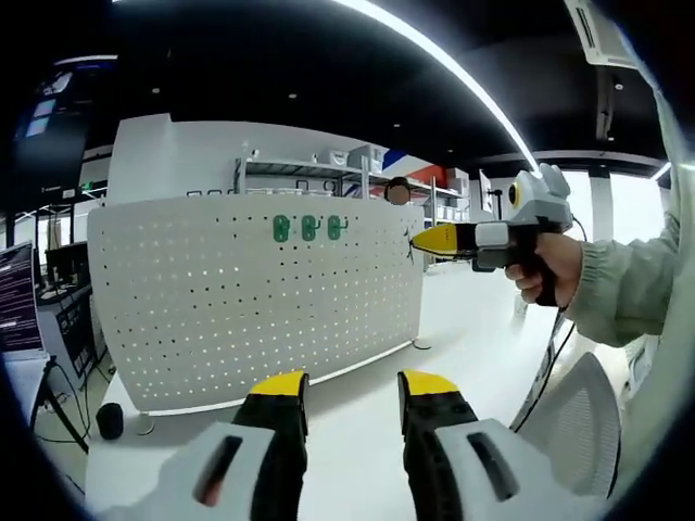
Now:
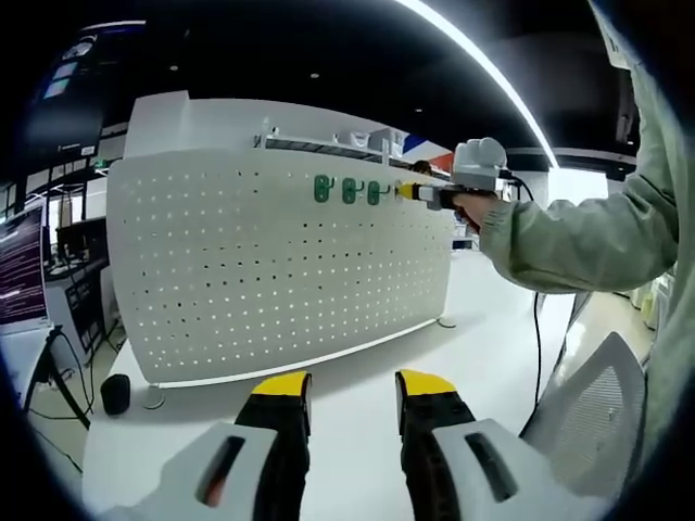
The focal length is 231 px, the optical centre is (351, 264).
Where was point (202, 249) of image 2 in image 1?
[174, 292]
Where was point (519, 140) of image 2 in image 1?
[499, 147]
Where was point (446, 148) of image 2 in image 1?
[427, 160]
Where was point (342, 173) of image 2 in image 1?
[301, 211]
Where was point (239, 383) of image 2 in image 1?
[222, 411]
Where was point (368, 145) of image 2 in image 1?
[347, 164]
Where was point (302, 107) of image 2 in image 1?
[281, 128]
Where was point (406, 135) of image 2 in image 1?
[386, 150]
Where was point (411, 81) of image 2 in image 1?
[388, 97]
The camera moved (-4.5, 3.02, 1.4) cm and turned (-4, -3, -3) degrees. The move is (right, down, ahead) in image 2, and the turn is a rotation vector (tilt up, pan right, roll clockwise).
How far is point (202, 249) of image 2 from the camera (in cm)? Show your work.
Match in image 1: (174, 292)
Lens distortion: too large to triangulate
Depth ≈ 27.0 cm
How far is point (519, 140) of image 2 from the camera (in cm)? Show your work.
Match in image 1: (499, 147)
Lens distortion: too large to triangulate
Depth ≈ 324.6 cm
